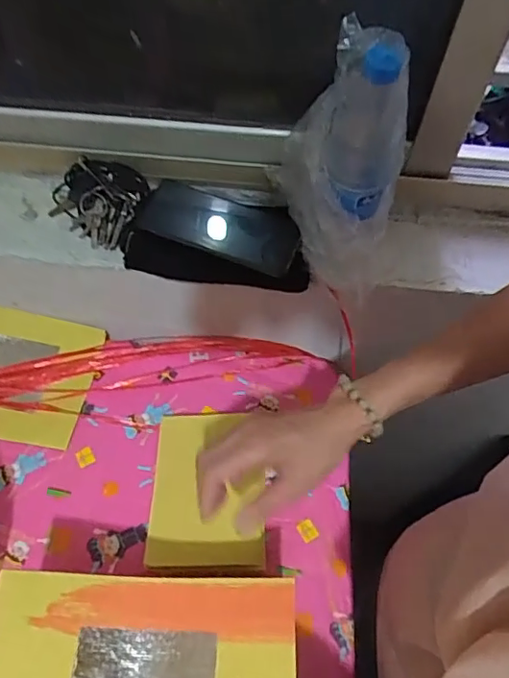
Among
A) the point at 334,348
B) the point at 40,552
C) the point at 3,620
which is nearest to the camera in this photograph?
the point at 3,620

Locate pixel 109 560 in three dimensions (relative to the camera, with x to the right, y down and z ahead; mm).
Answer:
(-149, 227, 558)

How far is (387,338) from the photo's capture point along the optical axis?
614 millimetres

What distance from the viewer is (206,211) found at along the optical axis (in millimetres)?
640

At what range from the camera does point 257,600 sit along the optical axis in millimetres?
424

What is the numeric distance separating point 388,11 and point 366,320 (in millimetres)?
294

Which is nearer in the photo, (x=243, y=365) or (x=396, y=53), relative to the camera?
(x=396, y=53)

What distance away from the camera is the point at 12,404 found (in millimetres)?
627

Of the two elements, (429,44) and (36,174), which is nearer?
(429,44)

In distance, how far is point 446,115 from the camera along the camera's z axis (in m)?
0.54

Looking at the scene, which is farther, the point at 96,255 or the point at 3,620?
the point at 96,255

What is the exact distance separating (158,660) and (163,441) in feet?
0.76

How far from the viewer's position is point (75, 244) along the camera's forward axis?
2.014 feet

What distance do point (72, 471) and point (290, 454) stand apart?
11.73 inches

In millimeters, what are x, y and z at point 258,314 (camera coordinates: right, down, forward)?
(5, -30, 675)

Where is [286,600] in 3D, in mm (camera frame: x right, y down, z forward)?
(25, 203, 422)

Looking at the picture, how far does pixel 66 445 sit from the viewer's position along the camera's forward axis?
617 millimetres

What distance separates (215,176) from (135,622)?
45.1 centimetres

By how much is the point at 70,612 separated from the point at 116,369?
0.30 meters

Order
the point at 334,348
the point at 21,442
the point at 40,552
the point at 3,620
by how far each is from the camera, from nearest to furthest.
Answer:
the point at 3,620 < the point at 40,552 < the point at 21,442 < the point at 334,348

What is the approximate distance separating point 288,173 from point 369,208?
0.302 feet

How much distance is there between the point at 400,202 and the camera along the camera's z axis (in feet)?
2.02

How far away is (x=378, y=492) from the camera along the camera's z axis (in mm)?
1033
